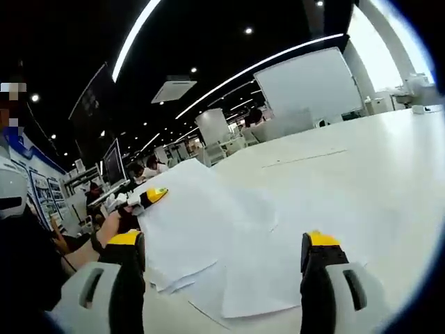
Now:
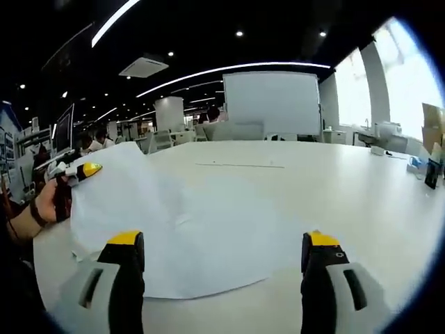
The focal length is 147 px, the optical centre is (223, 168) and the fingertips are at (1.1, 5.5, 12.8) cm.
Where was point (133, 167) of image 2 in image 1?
[201, 183]
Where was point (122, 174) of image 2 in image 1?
[192, 192]
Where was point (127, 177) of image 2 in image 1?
[199, 195]
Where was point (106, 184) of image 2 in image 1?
[175, 206]
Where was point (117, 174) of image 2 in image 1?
[185, 193]
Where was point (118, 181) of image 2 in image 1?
[190, 200]
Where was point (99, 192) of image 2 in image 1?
[169, 215]
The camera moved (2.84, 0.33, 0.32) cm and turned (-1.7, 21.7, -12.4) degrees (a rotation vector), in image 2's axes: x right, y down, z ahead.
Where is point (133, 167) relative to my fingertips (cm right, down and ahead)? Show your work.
In image 1: (201, 183)
Lens distortion: too large to triangulate
Estimated depth ~ 27.2 cm
Right of the camera ~ -19.1 cm
Down from the camera ~ -0.3 cm
Offset = (right, down, depth) - fingertips = (-19.1, -0.3, 27.2) - (1.1, 5.5, 12.8) = (-20.2, -5.8, 14.4) cm
Between the fingers? no
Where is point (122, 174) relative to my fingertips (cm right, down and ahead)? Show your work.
In image 1: (192, 192)
Lens distortion: too large to triangulate
Estimated depth ~ 24.9 cm
Right of the camera ~ -20.7 cm
Down from the camera ~ 1.1 cm
Offset = (right, down, depth) - fingertips = (-20.7, 1.1, 24.9) - (1.1, 5.5, 12.8) = (-21.8, -4.4, 12.1) cm
Between the fingers? no
